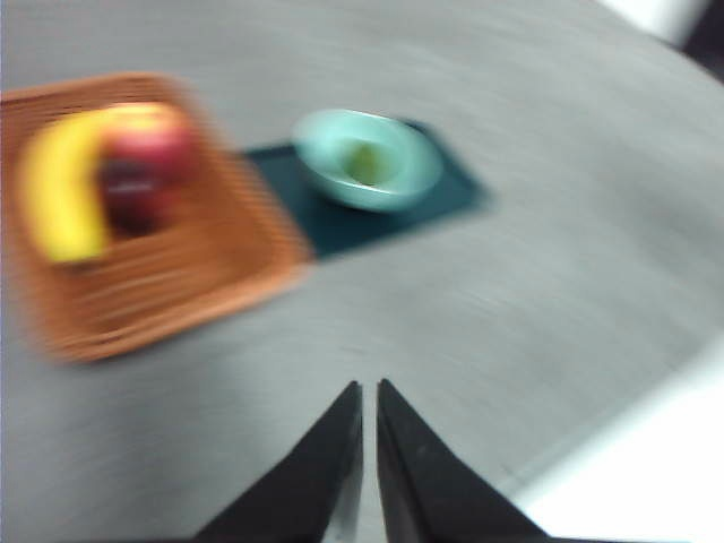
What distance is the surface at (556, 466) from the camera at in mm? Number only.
409
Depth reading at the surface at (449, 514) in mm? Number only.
71
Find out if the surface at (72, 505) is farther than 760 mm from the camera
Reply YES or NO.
NO
